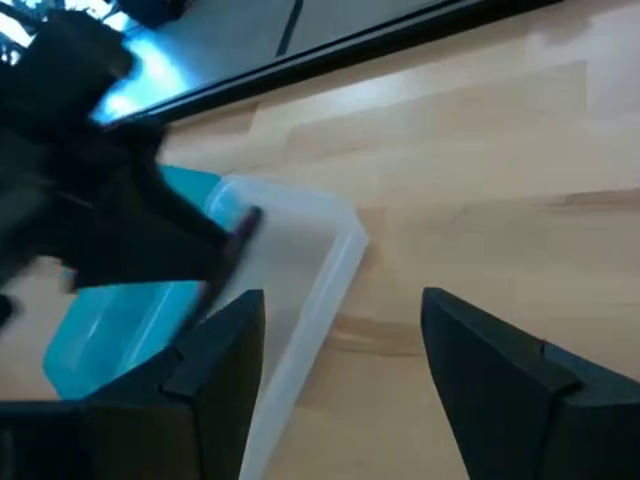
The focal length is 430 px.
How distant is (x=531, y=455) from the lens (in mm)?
64

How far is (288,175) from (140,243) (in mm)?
166

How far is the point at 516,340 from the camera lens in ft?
0.251

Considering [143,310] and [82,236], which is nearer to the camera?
[82,236]

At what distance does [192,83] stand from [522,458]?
267.4 cm

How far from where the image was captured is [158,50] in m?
3.019

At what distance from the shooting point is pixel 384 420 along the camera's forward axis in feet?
0.737

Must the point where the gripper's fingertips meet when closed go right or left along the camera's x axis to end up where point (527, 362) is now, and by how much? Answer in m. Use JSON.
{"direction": "right", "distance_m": 0.024}

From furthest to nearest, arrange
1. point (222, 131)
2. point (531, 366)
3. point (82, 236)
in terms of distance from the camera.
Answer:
point (222, 131)
point (82, 236)
point (531, 366)

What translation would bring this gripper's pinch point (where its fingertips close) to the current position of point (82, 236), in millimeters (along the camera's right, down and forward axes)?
(-117, -20, 85)

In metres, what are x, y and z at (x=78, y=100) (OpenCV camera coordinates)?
(-0.113, -0.065, 0.199)

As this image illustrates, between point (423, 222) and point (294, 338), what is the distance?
0.356ft

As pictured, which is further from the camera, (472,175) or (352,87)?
(352,87)

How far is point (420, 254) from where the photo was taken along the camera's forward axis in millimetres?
255

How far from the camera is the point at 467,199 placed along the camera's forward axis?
0.253 m

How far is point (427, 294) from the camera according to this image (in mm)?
104

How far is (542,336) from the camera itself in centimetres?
20.1

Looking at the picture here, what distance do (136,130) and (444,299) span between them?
216 mm

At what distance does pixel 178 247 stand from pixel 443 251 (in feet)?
0.476

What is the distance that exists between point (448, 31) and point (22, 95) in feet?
0.905

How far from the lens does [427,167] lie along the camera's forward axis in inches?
10.97

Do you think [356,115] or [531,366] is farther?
[356,115]

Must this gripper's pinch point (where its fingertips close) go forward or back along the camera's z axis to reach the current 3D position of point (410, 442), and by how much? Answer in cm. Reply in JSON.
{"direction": "forward", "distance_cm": 10.4}

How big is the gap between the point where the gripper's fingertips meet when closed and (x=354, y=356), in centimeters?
15.0

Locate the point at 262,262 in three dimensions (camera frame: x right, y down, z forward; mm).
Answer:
(-44, 16, 326)

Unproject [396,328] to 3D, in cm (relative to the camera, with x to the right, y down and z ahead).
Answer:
(4.3, 5.0, 24.3)

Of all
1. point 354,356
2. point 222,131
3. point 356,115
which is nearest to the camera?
point 354,356
